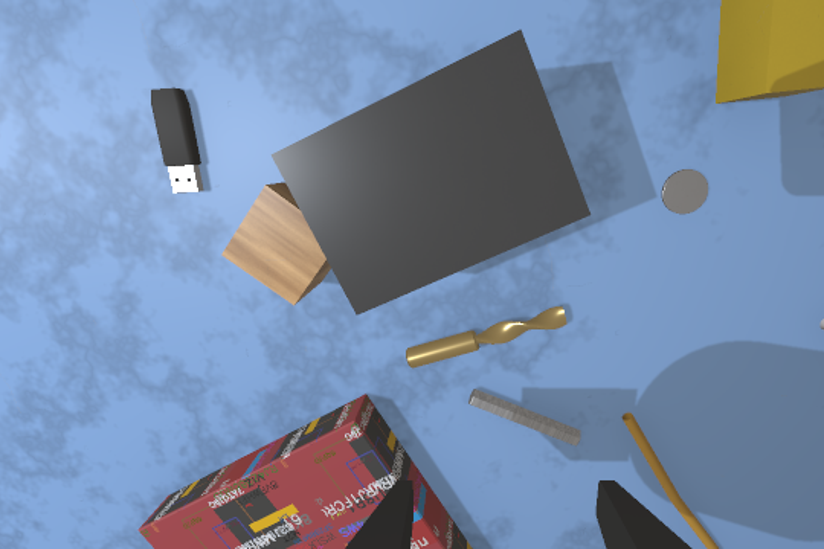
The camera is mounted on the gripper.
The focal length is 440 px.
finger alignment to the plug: Left: 13.9 cm and up: 11.7 cm.
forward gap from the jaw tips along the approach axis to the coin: 7.7 cm.
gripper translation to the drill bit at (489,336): Left: 0.1 cm, up: 2.6 cm and forward: 7.3 cm.
